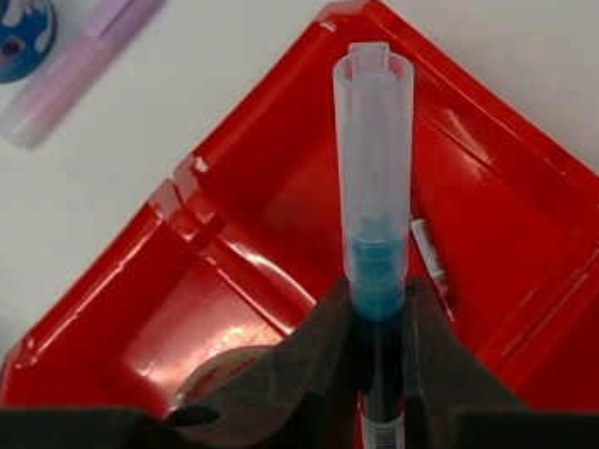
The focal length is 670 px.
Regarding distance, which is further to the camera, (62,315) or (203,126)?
(203,126)

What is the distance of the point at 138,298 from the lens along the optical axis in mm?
354

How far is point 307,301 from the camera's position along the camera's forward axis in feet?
0.89

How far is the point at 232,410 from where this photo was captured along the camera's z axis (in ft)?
0.26

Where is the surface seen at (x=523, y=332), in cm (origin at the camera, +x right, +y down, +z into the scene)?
(8.5, 4.1, 24.6)

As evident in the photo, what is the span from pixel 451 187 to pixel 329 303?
226 millimetres

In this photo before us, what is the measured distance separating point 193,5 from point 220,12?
0.02 metres

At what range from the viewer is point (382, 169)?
10.5 cm

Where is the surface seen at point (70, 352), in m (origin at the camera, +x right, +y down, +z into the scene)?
(-0.109, 0.062, 0.346)

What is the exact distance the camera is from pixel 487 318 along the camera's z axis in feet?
1.06

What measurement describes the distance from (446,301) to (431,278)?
0.02 metres

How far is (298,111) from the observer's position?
1.132ft

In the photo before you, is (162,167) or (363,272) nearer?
(363,272)

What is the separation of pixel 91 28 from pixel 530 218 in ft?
0.86

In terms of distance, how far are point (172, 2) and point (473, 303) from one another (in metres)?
0.24

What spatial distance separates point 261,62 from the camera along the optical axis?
0.38 meters

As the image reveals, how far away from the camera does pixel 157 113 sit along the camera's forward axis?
388mm

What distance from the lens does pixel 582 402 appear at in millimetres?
302

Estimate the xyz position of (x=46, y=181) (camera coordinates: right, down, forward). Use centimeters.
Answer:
(-13.9, -2.5, 39.8)

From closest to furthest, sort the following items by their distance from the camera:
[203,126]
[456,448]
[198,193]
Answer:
[456,448] < [198,193] < [203,126]

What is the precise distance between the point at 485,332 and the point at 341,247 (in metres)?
0.09

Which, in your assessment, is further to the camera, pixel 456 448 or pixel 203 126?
pixel 203 126

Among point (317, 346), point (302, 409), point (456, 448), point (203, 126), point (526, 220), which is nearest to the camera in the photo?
point (456, 448)
